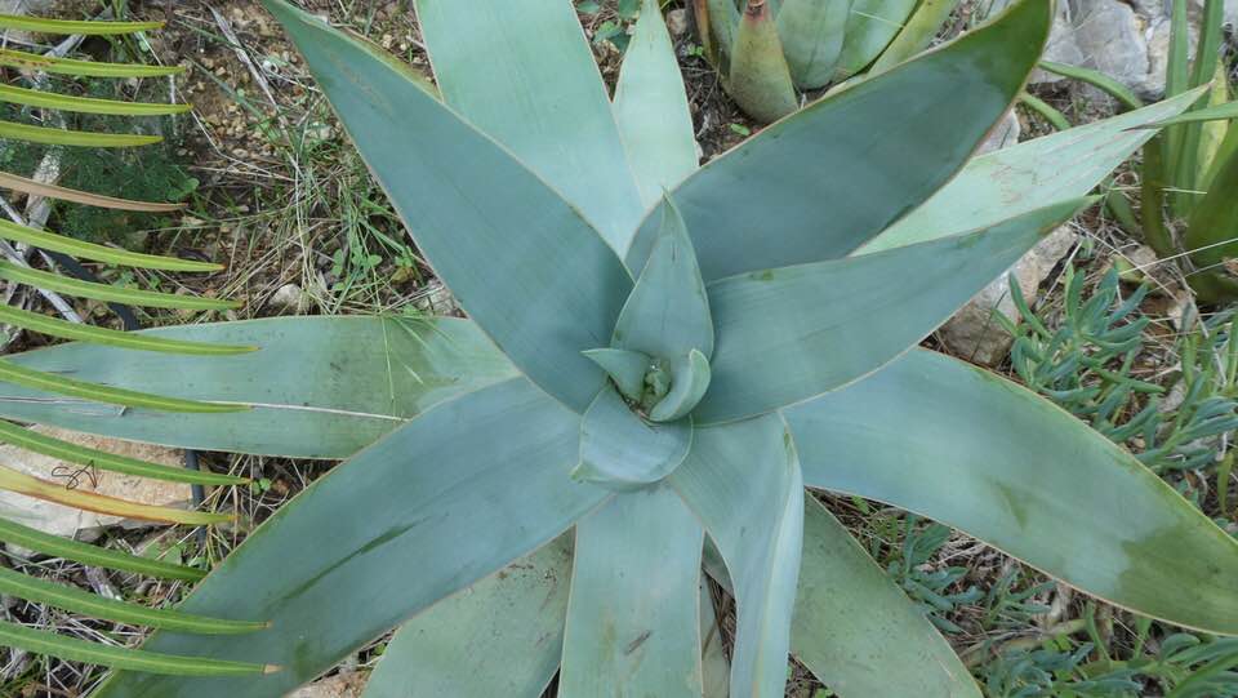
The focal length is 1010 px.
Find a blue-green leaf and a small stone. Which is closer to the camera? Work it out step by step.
Blue-green leaf: at (633, 600), depth ≈ 58.3 cm
Small stone: at (982, 306), depth ≈ 82.3 cm
Compare the depths: 58.3 < 82.3
Answer: blue-green leaf
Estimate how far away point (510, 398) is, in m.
0.59
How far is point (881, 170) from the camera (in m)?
0.48
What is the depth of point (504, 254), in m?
0.52
